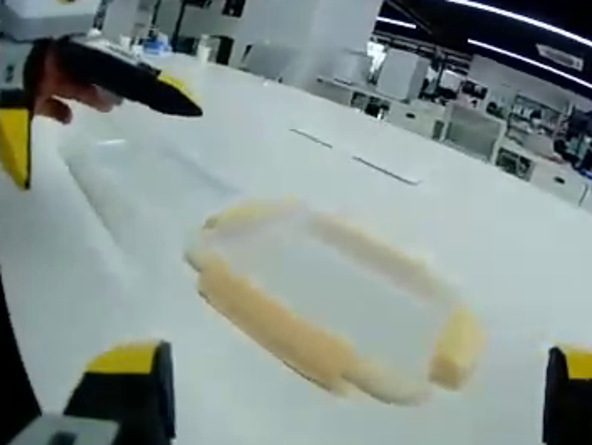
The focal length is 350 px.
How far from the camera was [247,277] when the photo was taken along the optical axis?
0.844 feet

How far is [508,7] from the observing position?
352.2 centimetres

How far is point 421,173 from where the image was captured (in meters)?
0.660

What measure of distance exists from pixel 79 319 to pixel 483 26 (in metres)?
6.089

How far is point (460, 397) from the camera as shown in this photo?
188mm

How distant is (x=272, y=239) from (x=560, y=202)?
0.923 meters

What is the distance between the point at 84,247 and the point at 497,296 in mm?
371

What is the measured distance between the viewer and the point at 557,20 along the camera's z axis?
313.9cm

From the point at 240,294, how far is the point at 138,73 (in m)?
0.186

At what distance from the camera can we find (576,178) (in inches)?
69.44

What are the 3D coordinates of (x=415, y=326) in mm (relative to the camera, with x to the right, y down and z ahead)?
(85, 78, 243)

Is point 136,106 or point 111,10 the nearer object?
point 136,106

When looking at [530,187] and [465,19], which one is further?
[465,19]

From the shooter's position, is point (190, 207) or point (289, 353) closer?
point (289, 353)

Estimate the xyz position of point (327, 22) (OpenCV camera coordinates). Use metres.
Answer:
(0.247, -1.896, 2.983)

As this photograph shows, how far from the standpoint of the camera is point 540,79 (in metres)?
4.315

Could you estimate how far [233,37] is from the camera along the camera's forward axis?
11.564ft
